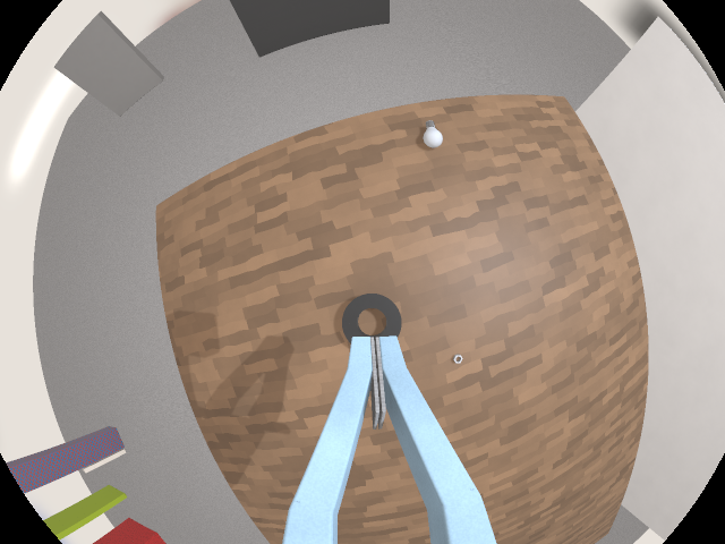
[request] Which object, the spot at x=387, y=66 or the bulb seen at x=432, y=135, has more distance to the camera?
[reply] The spot at x=387, y=66 sits farther back.
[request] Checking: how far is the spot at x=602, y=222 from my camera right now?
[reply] Looks like 266 millimetres.
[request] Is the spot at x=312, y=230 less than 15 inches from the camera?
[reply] yes
